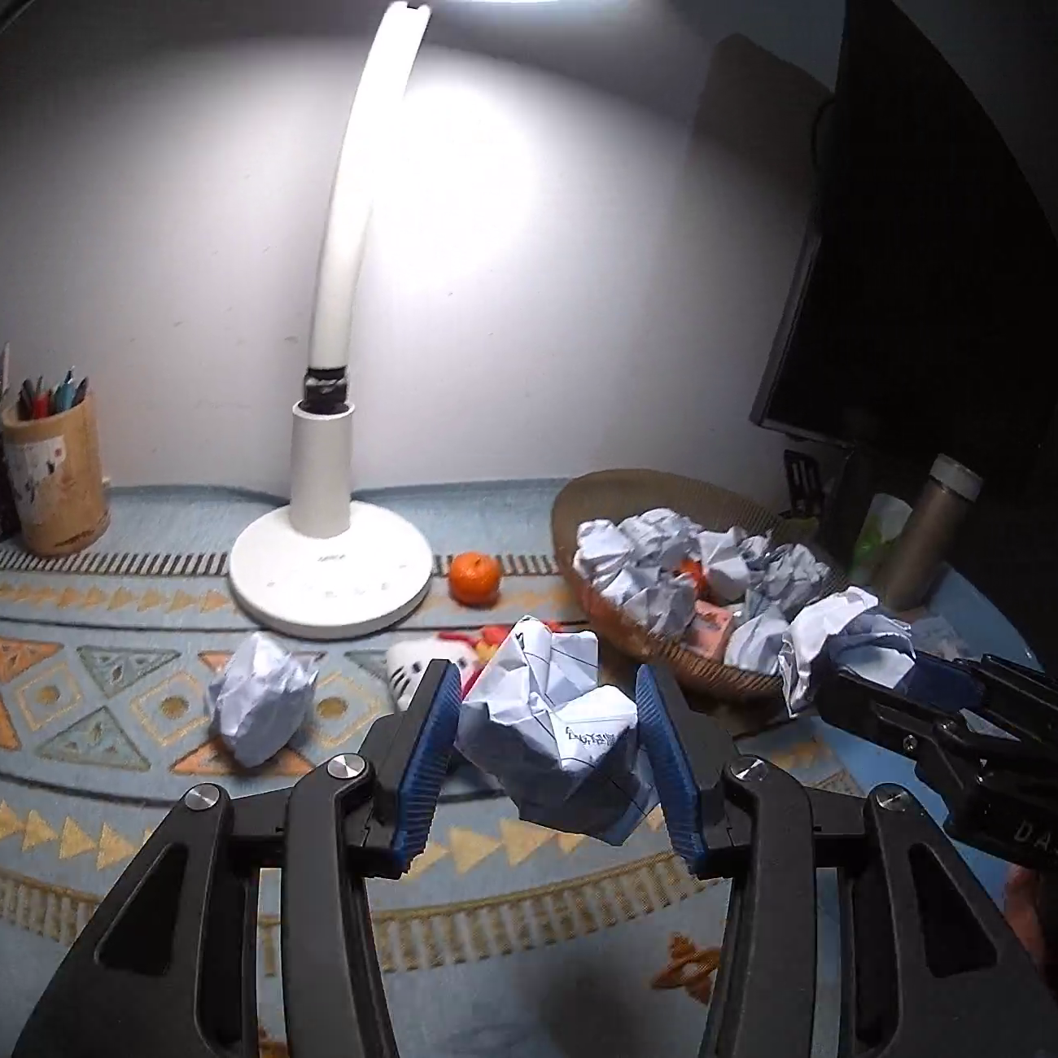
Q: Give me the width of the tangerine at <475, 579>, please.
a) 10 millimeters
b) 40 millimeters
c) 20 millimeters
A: b
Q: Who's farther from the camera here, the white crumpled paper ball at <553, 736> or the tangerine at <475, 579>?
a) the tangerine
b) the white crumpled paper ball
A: a
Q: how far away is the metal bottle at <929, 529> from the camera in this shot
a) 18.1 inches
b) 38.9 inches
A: a
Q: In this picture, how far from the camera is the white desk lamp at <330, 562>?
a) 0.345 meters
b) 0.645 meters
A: a
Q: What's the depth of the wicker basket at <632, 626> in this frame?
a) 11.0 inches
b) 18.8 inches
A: a
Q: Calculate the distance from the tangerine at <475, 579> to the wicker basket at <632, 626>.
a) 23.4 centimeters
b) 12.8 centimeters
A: b
